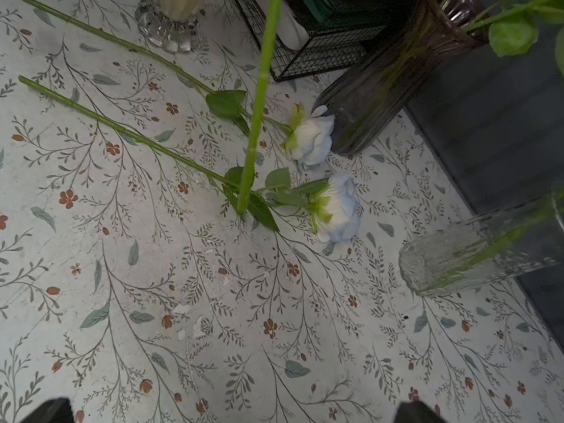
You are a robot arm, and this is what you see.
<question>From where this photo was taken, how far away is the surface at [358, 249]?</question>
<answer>0.487 meters.</answer>
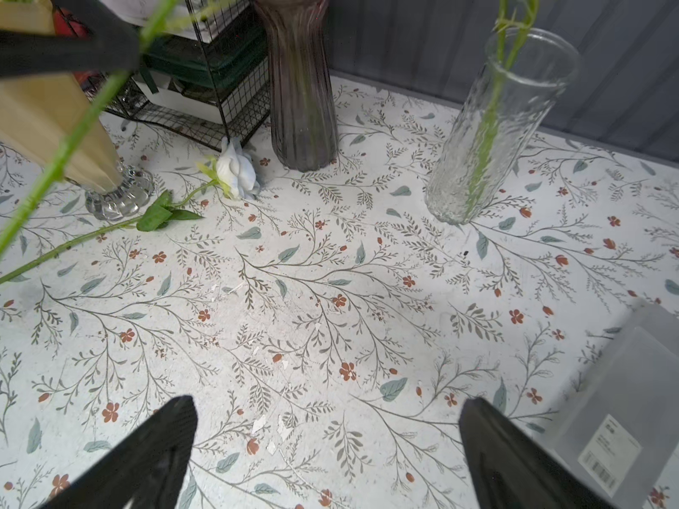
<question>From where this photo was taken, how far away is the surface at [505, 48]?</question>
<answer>0.247 meters.</answer>
